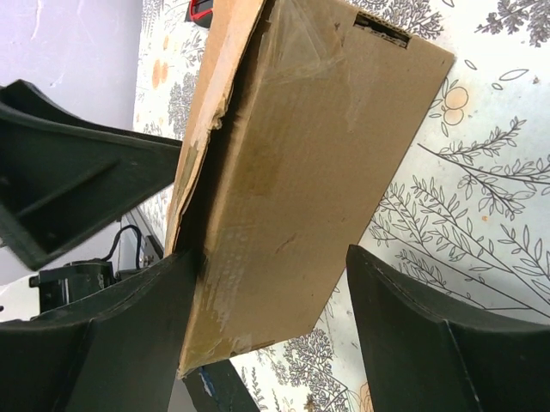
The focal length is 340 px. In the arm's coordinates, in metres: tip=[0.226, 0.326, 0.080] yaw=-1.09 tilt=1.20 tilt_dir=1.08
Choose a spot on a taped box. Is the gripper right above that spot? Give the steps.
Taped box: at (315, 92)
Going straight down, the gripper lands at: (272, 253)
Error right in the picture ≈ 0.036 m
Error up in the picture ≈ 0.060 m
Picture right, in the arm's axes = (cos(yaw), sin(yaw)) = (cos(-1.09), sin(-1.09)) = (0.462, -0.887)
Picture up, in the arm's axes = (-sin(yaw), cos(yaw)) = (0.887, 0.462)
Move = error right × picture right + error up × picture up = 0.036 × (0.462, -0.887) + 0.060 × (0.887, 0.462) = (0.070, -0.004) m
Goal = tip + move = (0.226, 0.326) + (0.070, -0.004) = (0.296, 0.322) m
Distance to move = √(0.070² + (-0.004)²) = 0.070 m
Lined up (within 0.02 m)? 0.070 ≥ 0.02, so no
